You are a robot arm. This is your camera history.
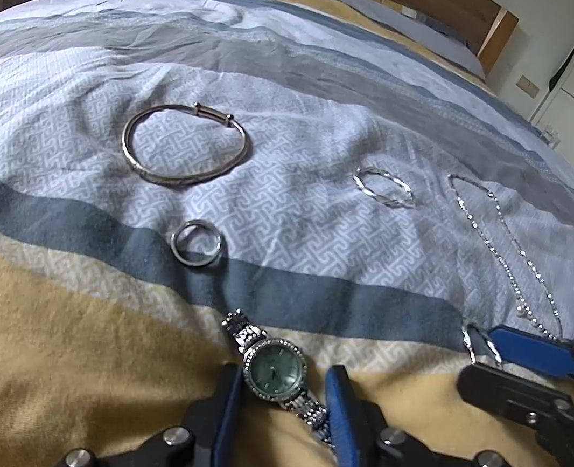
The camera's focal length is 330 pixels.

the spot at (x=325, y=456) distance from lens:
3.3 in
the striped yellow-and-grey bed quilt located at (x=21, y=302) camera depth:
2.9 in
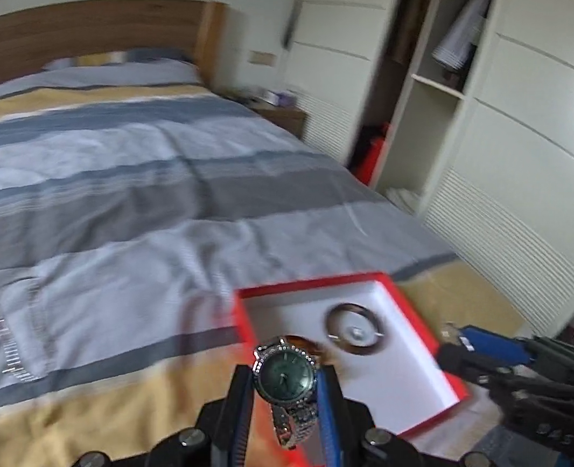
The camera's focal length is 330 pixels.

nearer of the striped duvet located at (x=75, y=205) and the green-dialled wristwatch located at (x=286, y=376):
the green-dialled wristwatch
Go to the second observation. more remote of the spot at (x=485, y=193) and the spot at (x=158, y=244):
the spot at (x=485, y=193)
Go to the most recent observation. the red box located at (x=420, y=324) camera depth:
14.4 in
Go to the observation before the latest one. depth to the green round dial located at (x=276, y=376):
3.9 in
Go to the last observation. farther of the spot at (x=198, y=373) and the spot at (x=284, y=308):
the spot at (x=284, y=308)
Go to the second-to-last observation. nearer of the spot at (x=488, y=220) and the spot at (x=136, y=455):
the spot at (x=136, y=455)
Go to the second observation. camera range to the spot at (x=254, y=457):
9.1 in
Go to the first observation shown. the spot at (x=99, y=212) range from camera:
4.6 in
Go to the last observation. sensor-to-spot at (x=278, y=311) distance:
15.0 in
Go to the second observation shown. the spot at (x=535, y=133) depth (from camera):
34.6 in
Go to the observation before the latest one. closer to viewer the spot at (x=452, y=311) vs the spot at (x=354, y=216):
the spot at (x=452, y=311)
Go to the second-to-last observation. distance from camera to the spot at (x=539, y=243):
9.7 in
